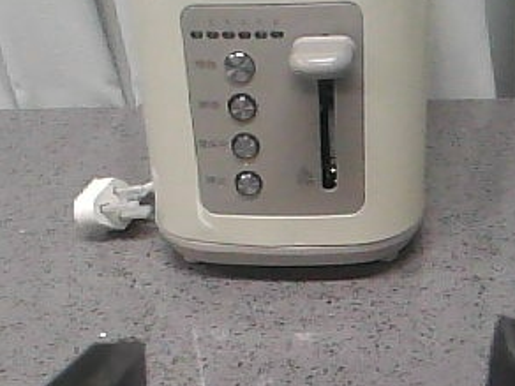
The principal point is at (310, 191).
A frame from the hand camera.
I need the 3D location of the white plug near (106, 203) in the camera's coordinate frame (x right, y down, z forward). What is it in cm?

[-11.8, 0.7, 50.2]

